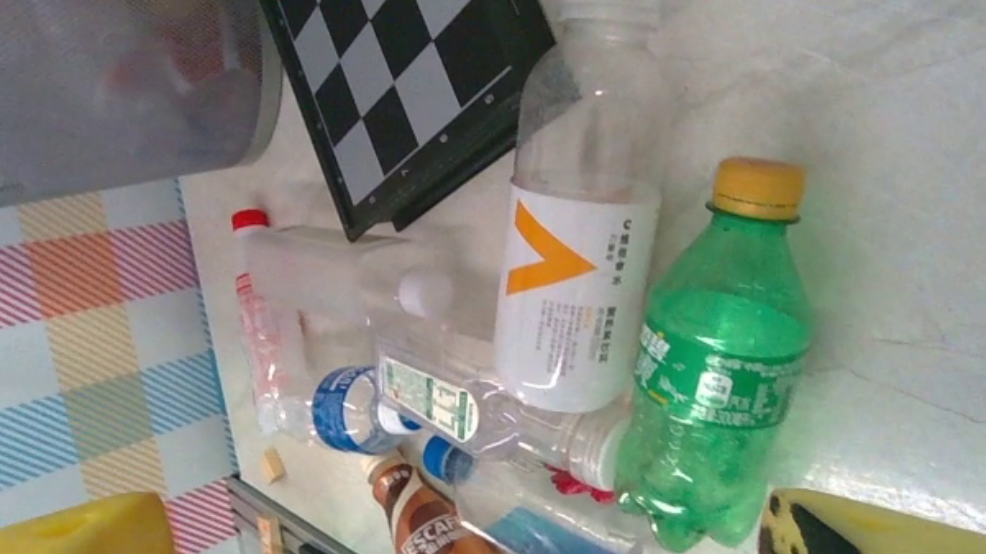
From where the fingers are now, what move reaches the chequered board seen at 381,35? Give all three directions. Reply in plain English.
4.3 cm left, 3.8 cm up and 31.6 cm forward.
